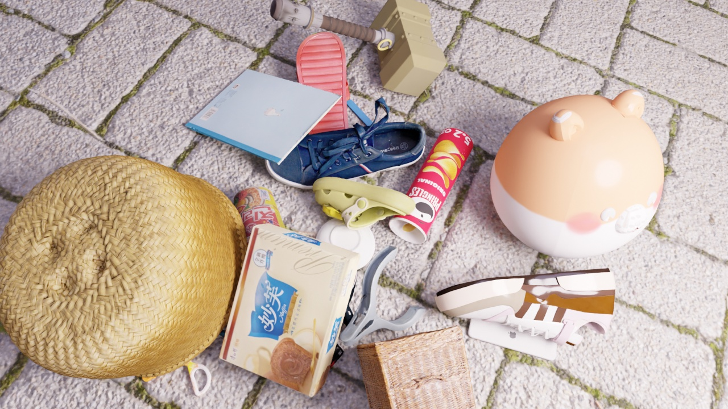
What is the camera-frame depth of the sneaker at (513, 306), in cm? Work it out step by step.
Opposite edges: (437, 308), (615, 292)
Real size across the line of sight: about 28.6 cm
Size in pixels = sqrt((615 - 437)^2 + (308 - 292)^2) = 179 px
Focal length: about 520 px
Distance from the camera = focal length * real size / size in pixels = 520 * 28.6 / 179 = 83.1 cm
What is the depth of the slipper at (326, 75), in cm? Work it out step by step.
Opposite edges: (317, 33), (328, 132)
Real size across the line of sight: about 19.4 cm
Size in pixels = sqrt((328 - 317)^2 + (132 - 33)^2) = 100 px
Distance from the camera = focal length * real size / size in pixels = 520 * 19.4 / 100 = 100.9 cm
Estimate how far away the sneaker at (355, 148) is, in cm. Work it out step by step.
Opposite edges: (290, 186), (414, 123)
Real size across the line of sight: about 24.4 cm
Size in pixels = sqrt((414 - 290)^2 + (186 - 123)^2) = 139 px
Distance from the camera = focal length * real size / size in pixels = 520 * 24.4 / 139 = 91.3 cm
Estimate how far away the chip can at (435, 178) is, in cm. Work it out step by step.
Opposite edges: (460, 129), (404, 240)
Real size across the line of sight: about 22.4 cm
Size in pixels = sqrt((460 - 404)^2 + (240 - 129)^2) = 124 px
Distance from the camera = focal length * real size / size in pixels = 520 * 22.4 / 124 = 93.9 cm
